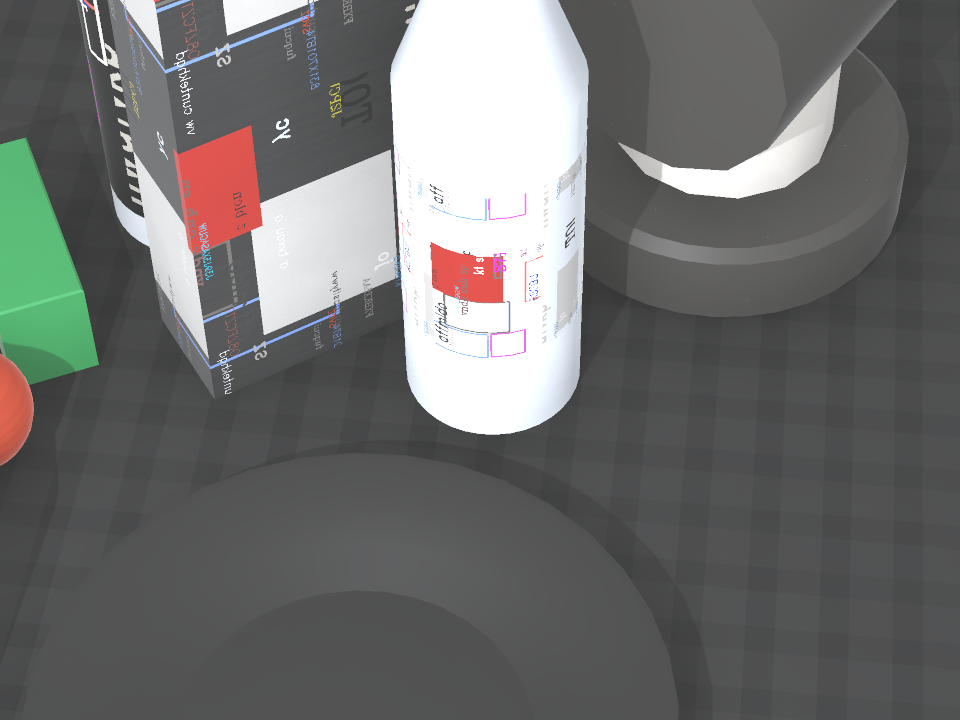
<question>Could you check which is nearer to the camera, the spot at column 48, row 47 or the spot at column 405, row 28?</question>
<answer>The spot at column 405, row 28 is in front.</answer>
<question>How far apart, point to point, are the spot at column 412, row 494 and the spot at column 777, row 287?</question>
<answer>Estimated: 15.3 cm.</answer>
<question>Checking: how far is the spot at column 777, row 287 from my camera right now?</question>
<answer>About 84.2 cm.</answer>
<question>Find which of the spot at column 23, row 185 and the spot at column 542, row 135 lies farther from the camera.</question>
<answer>the spot at column 23, row 185</answer>
